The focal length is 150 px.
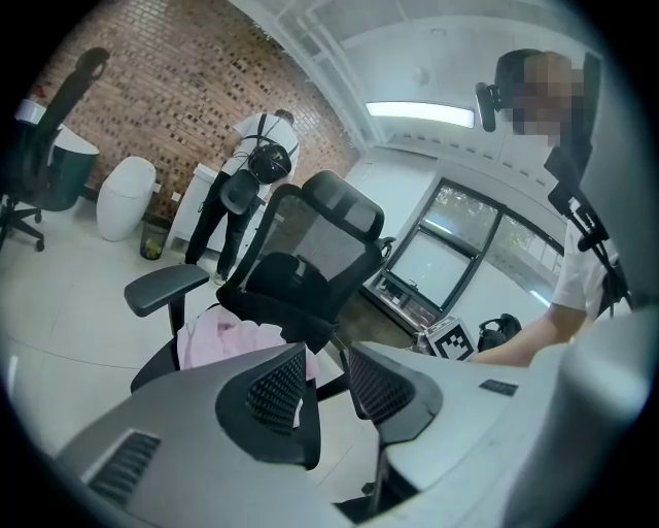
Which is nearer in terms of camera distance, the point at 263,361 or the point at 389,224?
the point at 263,361

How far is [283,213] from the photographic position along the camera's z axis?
21.94 inches

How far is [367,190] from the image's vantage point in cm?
217.5

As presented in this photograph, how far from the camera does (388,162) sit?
81.72 inches

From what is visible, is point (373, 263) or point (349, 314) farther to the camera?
point (349, 314)

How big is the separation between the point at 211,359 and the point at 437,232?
2352mm

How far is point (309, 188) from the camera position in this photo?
54.8cm

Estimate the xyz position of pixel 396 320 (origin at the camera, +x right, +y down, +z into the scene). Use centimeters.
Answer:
(53.4, 46.2, 115.0)

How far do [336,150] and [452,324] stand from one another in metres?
2.58

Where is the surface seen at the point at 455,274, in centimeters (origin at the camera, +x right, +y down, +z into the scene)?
(154.9, 14.8, 161.3)

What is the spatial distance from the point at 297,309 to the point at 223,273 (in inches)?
40.55

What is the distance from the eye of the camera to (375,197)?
2.08 m

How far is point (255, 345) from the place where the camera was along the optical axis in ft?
1.26

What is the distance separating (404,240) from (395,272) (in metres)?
0.46

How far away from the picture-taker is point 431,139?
5.207ft

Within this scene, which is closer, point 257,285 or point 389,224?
point 257,285

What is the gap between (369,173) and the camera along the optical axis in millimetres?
2220

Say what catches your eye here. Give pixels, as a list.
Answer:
- red brick wall [174, 93]
